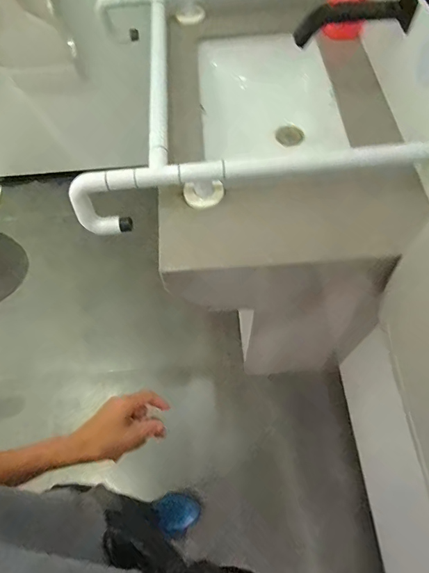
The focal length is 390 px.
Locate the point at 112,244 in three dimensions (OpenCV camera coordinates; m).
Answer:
(-0.405, -0.167, 1.512)

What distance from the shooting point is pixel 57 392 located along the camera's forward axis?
1.444 meters

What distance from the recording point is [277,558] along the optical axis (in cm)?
125.2

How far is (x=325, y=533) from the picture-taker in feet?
4.028

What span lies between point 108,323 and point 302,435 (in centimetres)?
80.6

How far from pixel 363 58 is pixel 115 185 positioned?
69.2cm

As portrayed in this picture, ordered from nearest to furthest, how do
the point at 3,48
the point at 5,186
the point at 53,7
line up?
the point at 53,7 < the point at 3,48 < the point at 5,186

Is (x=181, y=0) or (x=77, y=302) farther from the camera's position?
(x=77, y=302)

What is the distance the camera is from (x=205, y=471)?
1.424 m

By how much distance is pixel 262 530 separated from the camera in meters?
1.307

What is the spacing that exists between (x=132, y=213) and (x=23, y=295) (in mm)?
554

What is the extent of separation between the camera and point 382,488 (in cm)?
118.4

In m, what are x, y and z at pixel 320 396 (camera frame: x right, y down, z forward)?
(0.357, 0.369, 1.349)

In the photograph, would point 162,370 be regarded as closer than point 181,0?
No

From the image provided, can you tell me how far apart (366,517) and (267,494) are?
312 millimetres

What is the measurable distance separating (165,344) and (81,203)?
853mm

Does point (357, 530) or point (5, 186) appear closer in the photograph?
point (357, 530)

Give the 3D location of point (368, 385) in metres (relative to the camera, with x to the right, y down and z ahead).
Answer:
(0.480, 0.307, 1.242)

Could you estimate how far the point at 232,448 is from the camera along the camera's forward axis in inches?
56.34

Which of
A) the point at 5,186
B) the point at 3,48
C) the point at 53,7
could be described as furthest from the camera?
the point at 5,186

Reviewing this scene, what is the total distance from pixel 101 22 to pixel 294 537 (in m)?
1.600

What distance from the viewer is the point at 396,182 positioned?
2.803 feet

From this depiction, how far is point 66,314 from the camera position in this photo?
1502mm
